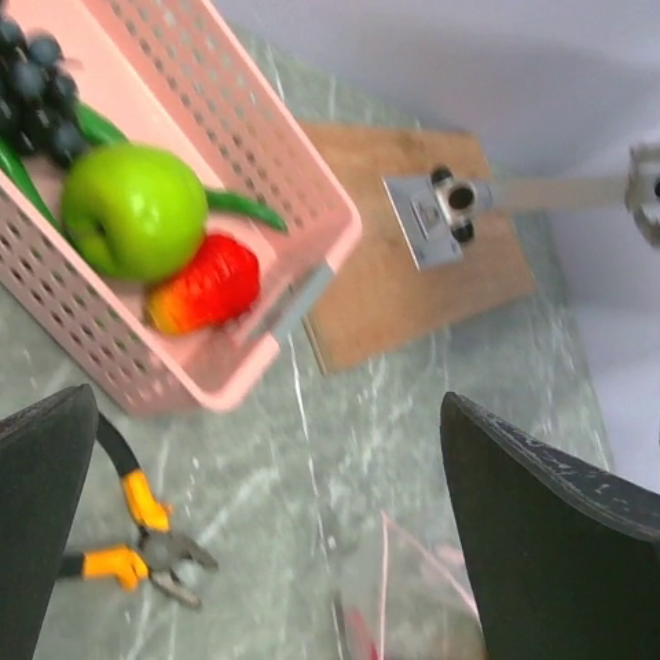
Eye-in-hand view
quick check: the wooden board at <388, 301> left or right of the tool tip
right
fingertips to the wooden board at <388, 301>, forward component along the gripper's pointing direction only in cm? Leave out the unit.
28.9
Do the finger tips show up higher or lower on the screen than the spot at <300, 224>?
lower
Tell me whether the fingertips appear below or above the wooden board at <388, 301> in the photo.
below
